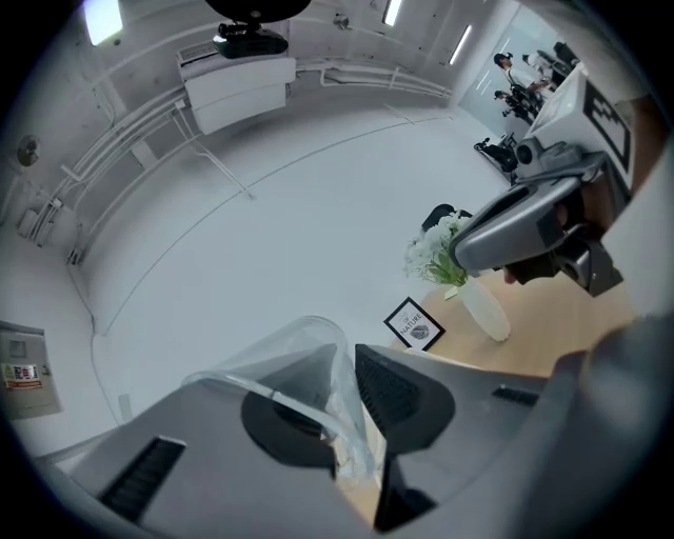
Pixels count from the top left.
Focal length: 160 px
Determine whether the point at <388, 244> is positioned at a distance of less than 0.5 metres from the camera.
No.
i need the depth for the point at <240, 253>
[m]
0.763 metres.
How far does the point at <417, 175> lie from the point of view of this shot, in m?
1.230 metres.
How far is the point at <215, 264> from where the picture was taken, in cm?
71.6 centimetres.
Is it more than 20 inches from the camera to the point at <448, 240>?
No.
